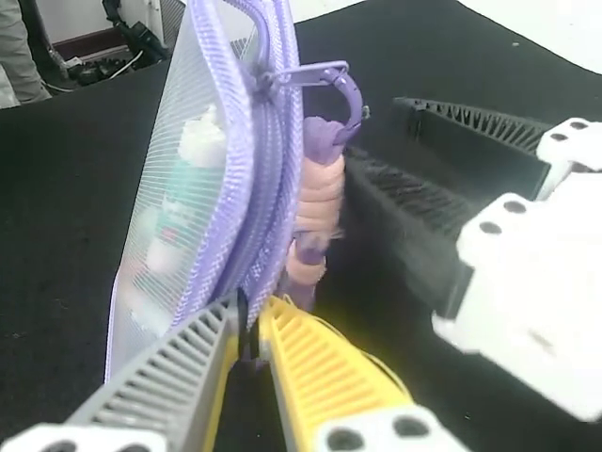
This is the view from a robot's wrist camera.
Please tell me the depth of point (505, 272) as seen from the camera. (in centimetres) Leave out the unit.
9.9
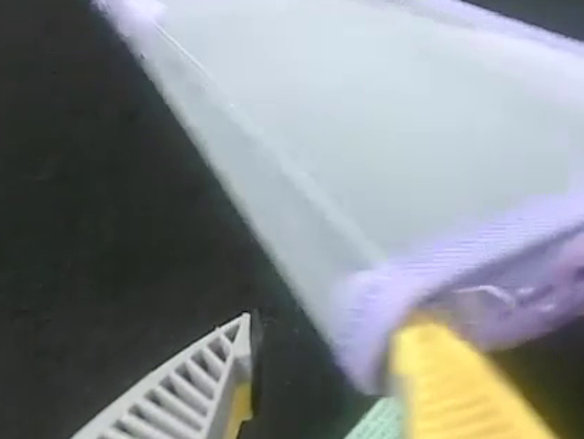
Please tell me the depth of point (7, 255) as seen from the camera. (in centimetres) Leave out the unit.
22.9
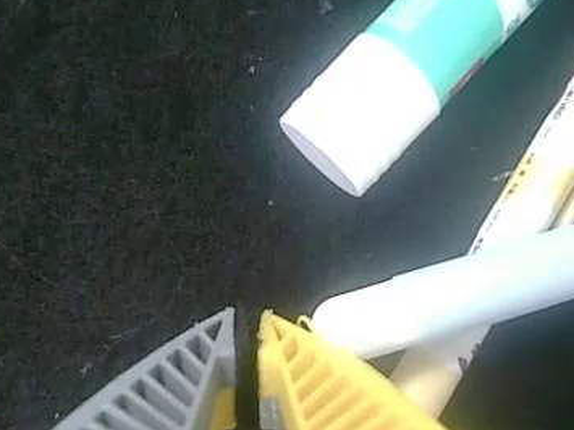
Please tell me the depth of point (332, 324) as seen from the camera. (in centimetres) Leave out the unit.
12.0
